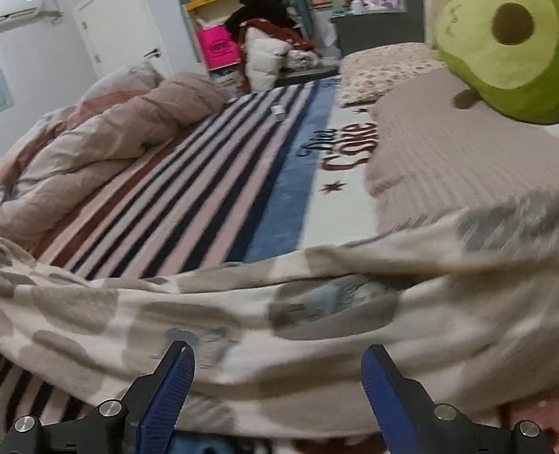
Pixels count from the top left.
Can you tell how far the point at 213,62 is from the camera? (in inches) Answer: Around 99.0 inches.
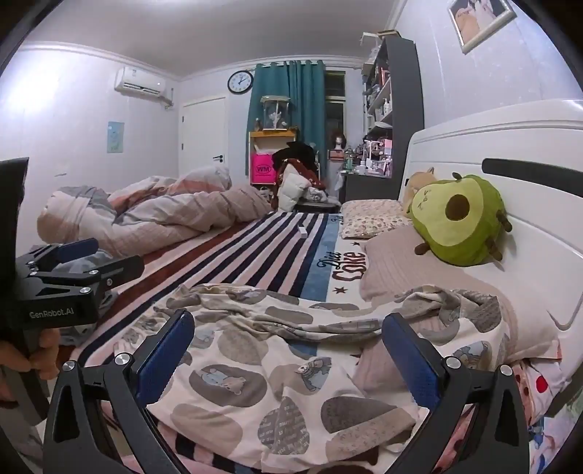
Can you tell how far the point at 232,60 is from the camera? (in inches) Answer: Around 90.5 inches.
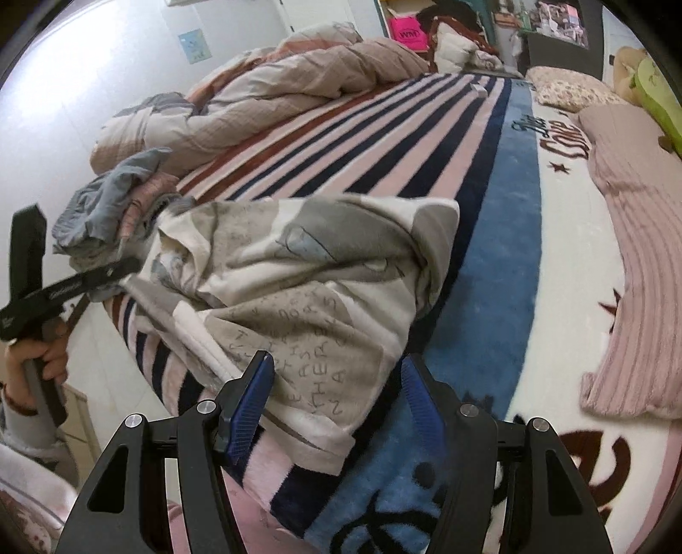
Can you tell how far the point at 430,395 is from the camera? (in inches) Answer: Around 3.2 inches.
